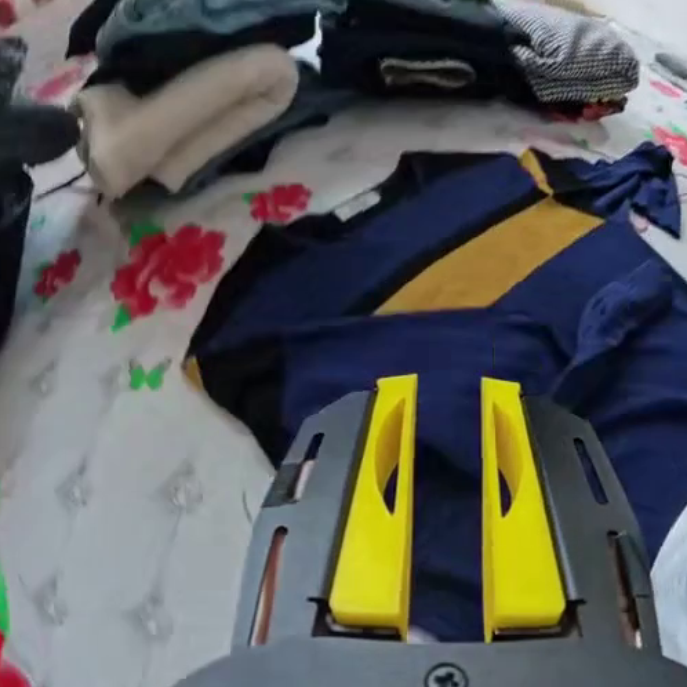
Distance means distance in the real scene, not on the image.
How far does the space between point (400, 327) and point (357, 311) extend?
0.158 feet

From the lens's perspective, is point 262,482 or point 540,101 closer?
point 262,482

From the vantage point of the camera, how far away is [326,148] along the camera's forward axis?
0.571 m

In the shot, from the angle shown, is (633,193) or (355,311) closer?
(355,311)

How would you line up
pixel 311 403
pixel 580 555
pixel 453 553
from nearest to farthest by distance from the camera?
pixel 580 555, pixel 453 553, pixel 311 403

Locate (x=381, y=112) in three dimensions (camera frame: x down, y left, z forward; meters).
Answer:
(-0.406, -0.045, 0.627)

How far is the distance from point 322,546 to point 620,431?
35.9 centimetres

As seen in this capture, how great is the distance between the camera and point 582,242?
43.4cm

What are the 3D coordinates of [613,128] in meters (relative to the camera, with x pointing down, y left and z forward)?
(-0.498, -0.550, 0.644)

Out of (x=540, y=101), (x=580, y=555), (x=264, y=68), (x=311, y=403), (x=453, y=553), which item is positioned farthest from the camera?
(x=540, y=101)

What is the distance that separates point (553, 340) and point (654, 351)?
5.21 inches

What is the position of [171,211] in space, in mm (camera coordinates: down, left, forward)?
(-181, 246, 520)

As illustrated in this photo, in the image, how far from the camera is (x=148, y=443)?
0.355m

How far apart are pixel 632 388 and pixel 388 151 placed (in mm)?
478

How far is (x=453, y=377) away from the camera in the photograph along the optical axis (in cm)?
34.9

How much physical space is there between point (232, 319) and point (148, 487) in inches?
7.18

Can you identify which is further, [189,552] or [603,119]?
[603,119]

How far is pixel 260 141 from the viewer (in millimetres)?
549

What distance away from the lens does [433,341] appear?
372 mm

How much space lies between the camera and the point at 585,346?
342mm

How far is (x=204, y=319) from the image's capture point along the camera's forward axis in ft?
1.339

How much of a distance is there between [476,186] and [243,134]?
1.095 ft

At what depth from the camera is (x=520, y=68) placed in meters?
0.572
